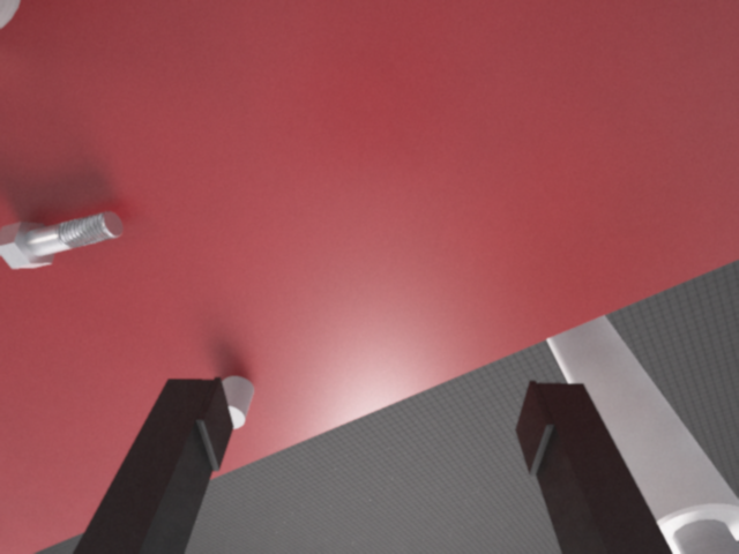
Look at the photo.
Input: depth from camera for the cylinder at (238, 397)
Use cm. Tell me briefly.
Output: Depth: 31.7 centimetres.
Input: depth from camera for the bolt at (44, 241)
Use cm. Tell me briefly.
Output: Depth: 24.8 centimetres.
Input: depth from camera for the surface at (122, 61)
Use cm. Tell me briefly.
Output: Depth: 21.5 centimetres.
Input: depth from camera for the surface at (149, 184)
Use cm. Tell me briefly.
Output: Depth: 24.9 centimetres.
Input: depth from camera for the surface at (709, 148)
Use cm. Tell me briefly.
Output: Depth: 23.3 centimetres.
